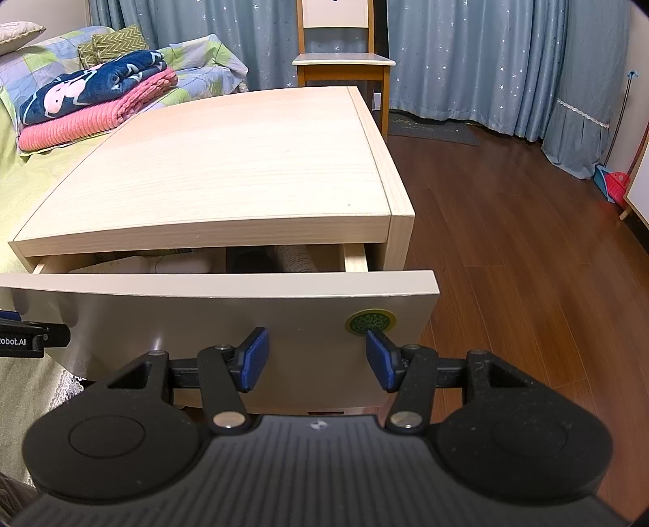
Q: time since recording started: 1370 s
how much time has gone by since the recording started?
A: 1370 s
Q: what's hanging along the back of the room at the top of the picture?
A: light blue curtains
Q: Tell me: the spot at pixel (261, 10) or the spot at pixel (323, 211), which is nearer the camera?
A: spot at pixel (323, 211)
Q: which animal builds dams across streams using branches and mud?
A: beavers build dams out of branches and mud.
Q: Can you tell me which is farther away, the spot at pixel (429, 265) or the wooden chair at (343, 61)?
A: wooden chair at (343, 61)
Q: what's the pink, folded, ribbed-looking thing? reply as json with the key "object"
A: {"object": "folded blanket"}
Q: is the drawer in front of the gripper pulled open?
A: yes, it's partly open
